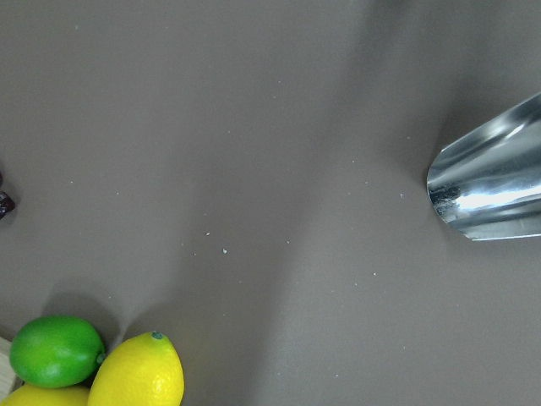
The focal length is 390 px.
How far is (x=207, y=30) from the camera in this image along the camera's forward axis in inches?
12.01

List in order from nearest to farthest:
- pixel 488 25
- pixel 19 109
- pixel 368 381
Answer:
1. pixel 488 25
2. pixel 368 381
3. pixel 19 109

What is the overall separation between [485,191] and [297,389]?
0.688 ft

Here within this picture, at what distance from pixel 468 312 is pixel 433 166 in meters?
0.114

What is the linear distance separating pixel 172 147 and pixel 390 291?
206 mm

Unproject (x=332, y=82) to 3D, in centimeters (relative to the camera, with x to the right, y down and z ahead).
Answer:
(4.6, -9.0, 29.6)

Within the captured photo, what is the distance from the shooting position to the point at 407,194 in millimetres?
295

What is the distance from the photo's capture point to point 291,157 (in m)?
0.303

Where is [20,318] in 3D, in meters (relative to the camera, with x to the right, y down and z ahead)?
(-0.221, 0.103, 0.343)

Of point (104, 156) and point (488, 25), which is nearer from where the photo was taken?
point (488, 25)

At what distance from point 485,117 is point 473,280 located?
0.397 feet

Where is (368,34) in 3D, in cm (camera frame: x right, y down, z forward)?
(7.2, -12.4, 29.0)

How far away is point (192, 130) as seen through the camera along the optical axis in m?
0.312

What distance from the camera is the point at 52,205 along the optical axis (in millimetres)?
332

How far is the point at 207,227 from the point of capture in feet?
1.037

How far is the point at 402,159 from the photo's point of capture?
0.294 m

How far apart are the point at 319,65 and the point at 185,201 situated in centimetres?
15.0

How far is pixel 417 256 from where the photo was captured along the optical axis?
0.297 m

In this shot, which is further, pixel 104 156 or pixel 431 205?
pixel 104 156

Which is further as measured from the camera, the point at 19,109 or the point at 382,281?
the point at 19,109

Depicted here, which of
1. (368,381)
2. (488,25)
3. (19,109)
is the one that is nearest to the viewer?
(488,25)

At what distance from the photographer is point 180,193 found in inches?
12.47

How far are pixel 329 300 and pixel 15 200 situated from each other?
0.915 feet
